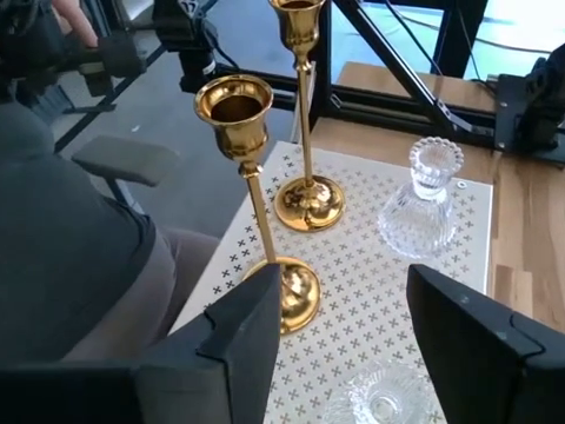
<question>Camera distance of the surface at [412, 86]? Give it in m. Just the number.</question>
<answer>0.582</answer>
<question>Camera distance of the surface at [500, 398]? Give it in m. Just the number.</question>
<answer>0.060</answer>
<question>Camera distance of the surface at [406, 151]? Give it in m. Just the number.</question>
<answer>0.622</answer>
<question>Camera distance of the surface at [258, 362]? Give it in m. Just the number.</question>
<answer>0.076</answer>
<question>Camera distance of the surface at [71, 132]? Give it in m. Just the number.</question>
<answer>1.902</answer>
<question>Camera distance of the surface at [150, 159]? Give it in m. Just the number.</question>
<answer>0.807</answer>
